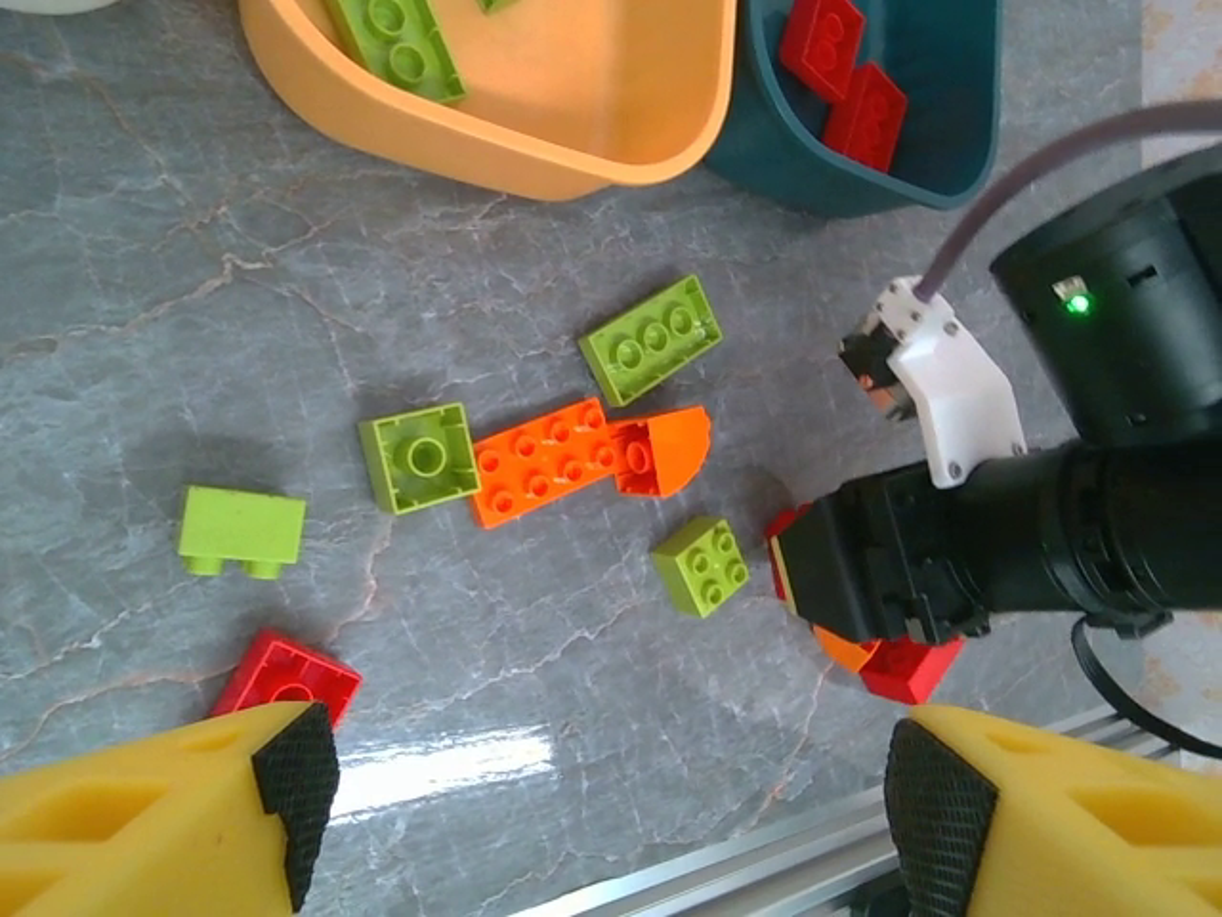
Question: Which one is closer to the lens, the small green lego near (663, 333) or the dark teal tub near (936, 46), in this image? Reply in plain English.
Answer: Looking at the small green lego near (663, 333) and the dark teal tub near (936, 46), what sits nearer the lens is the small green lego.

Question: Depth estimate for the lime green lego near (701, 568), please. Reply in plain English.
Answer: In camera coordinates, the lime green lego near (701, 568) has a depth of 13 inches.

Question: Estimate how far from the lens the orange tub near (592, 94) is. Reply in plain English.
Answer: The orange tub near (592, 94) appears at a camera distance of 12 inches.

